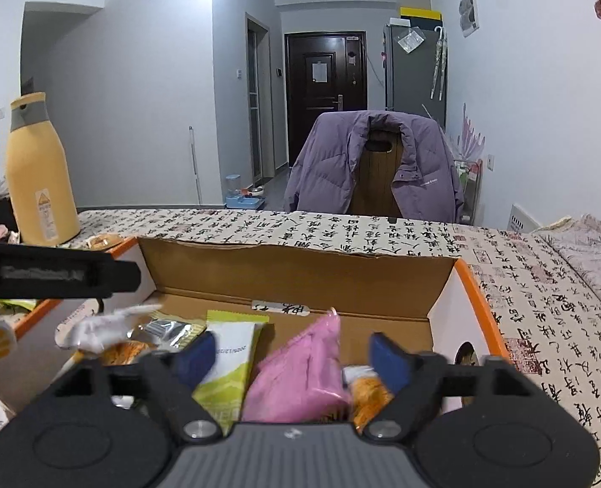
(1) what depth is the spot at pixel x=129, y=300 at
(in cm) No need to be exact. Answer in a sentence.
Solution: The spot at pixel x=129, y=300 lies at roughly 29 centimeters from the camera.
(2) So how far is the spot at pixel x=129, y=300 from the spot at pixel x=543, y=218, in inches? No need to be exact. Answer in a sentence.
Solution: Going straight from the spot at pixel x=129, y=300 to the spot at pixel x=543, y=218 covers 51 inches.
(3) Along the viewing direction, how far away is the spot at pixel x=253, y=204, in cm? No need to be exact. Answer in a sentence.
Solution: Measured from the camera, the spot at pixel x=253, y=204 is 276 centimeters away.
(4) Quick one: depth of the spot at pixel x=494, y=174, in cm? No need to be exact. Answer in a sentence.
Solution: From the viewpoint of this photo, the spot at pixel x=494, y=174 is 145 centimeters away.
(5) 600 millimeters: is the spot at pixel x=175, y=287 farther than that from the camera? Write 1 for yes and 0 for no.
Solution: 0
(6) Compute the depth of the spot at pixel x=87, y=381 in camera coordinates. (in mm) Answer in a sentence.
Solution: Measured from the camera, the spot at pixel x=87, y=381 is 68 millimeters away.
